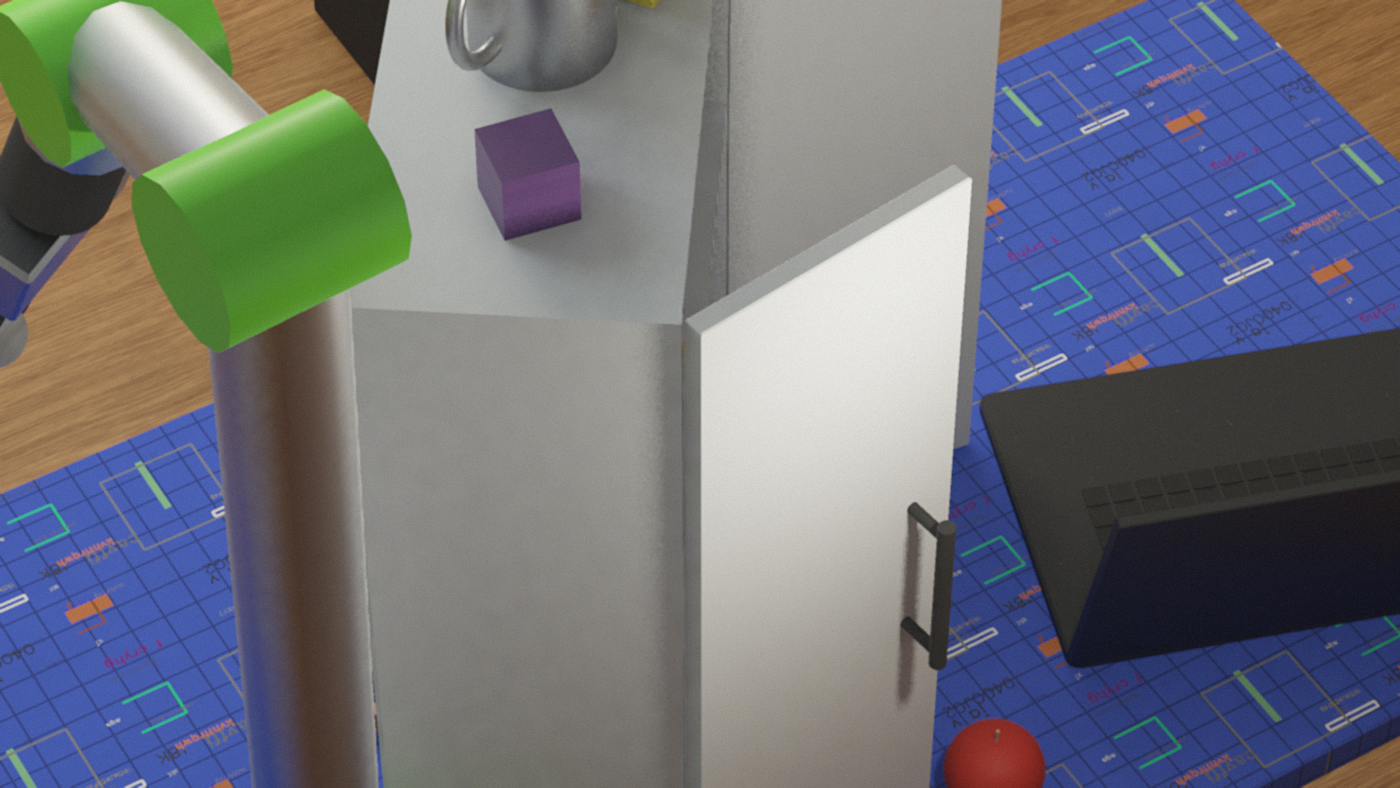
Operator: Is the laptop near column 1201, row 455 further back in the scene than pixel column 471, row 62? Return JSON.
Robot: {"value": true}
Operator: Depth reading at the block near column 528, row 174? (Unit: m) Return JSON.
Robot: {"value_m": 2.12}
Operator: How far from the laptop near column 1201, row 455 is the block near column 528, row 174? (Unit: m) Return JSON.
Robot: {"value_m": 0.85}
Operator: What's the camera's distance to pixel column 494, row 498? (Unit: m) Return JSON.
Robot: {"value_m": 2.22}
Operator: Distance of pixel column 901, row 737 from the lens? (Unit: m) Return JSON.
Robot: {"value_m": 2.51}
